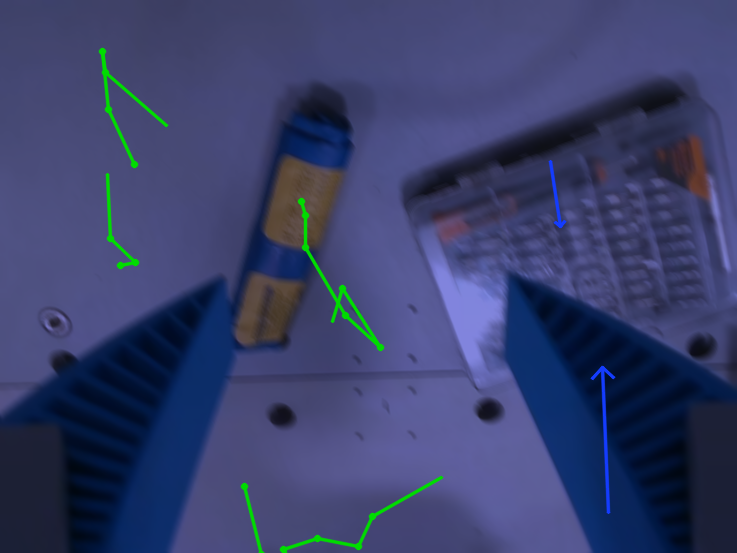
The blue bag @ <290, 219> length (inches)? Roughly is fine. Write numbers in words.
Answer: Six inches
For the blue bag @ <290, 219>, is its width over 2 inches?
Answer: No
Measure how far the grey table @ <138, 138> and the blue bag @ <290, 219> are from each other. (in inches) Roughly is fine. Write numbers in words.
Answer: Four inches
